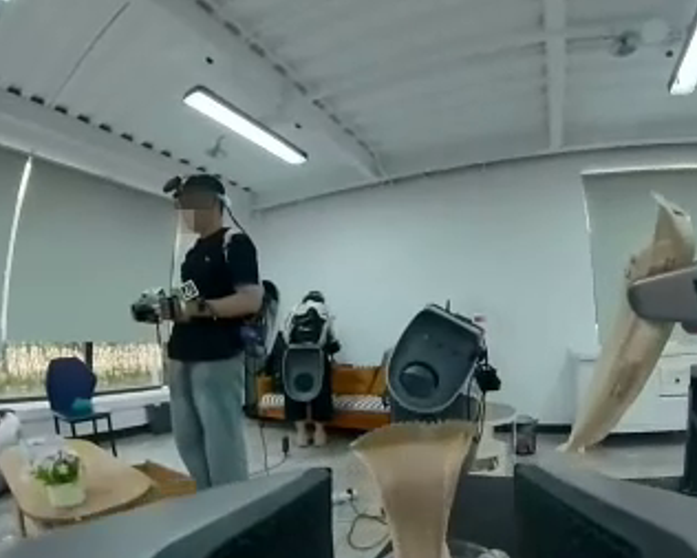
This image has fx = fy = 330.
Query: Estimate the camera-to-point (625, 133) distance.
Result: about 2.20 metres
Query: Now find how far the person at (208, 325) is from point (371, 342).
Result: about 2.25 metres
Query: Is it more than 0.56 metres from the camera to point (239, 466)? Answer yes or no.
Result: yes
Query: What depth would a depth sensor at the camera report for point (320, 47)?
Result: about 2.06 metres
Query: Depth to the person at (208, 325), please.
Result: about 1.39 metres
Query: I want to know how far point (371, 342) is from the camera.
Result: about 3.43 metres
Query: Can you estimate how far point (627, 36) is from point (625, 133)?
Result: about 1.48 metres
